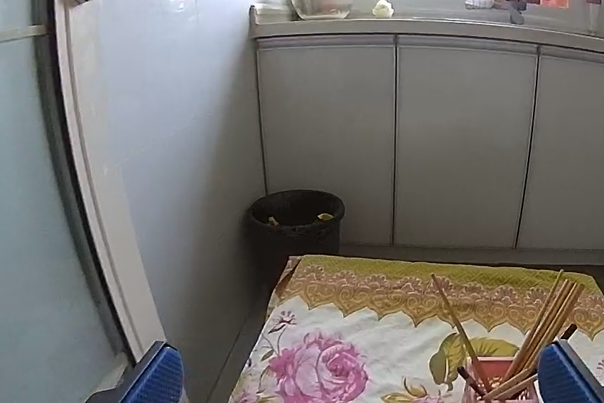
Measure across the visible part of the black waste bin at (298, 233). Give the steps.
Real size ≈ 27.1 cm
Opposite edges: (254, 248), (342, 204)
Size in the image = √((342 - 254)² + (248 - 204)²) = 98 px
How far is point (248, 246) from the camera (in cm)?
120.3
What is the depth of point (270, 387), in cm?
57.7
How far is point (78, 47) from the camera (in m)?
0.322
